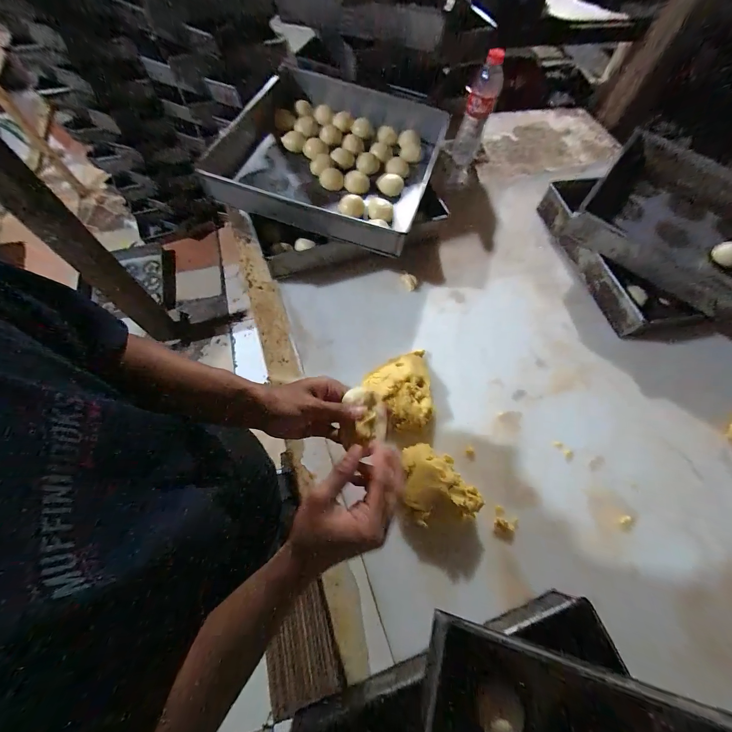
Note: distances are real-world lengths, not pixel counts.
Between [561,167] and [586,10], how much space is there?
1.10 m

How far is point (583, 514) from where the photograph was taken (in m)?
0.52

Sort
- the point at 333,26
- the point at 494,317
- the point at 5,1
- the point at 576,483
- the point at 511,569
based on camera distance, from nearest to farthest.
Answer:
the point at 511,569 → the point at 576,483 → the point at 494,317 → the point at 333,26 → the point at 5,1

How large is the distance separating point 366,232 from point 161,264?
1.77m

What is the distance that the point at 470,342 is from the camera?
2.075ft

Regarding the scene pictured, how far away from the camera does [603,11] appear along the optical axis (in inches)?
52.59

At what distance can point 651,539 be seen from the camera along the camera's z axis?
0.50 metres

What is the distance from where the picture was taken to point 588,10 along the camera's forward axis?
4.400 feet

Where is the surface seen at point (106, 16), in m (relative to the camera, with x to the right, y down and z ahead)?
(-0.896, -1.205, 1.060)

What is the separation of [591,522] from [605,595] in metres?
0.10

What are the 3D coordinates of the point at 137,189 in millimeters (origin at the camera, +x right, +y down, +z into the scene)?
(-1214, -936, 1633)

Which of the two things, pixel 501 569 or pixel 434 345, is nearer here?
pixel 501 569

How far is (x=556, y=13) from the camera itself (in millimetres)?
1383

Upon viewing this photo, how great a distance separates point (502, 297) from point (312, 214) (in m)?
0.44

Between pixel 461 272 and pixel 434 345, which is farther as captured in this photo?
pixel 461 272

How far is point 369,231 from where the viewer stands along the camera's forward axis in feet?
1.83

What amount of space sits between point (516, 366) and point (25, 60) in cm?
214.1

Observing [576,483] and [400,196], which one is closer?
[576,483]

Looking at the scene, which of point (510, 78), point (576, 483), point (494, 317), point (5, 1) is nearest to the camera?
point (576, 483)

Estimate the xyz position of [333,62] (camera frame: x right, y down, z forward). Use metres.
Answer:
(-0.088, -0.813, 0.825)

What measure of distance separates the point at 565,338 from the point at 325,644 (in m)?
0.69

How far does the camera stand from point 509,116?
3.390 ft

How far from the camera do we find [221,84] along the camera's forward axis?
3.771 feet
